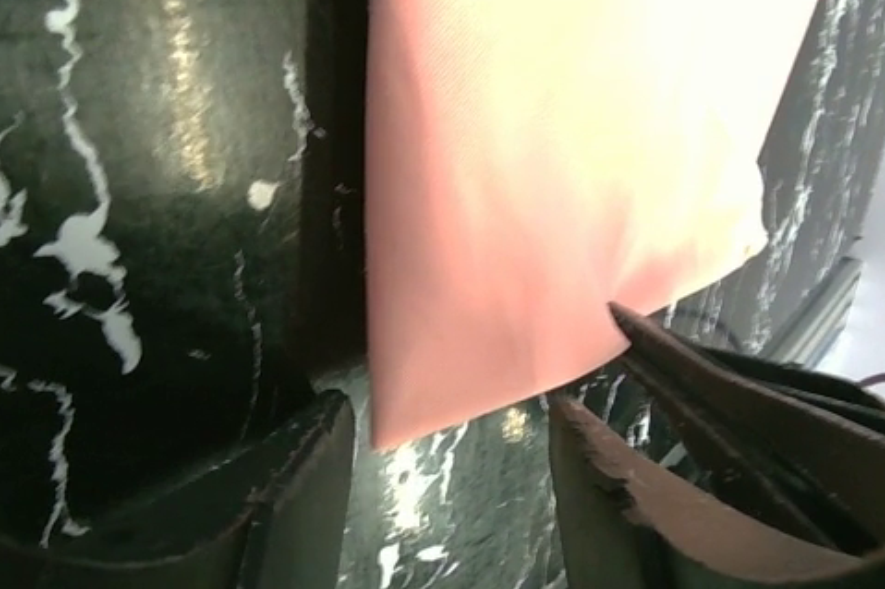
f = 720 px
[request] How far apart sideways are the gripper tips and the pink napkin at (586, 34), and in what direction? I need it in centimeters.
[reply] 3.0 cm to the right
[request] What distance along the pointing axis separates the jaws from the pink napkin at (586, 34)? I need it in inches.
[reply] 3.0 in
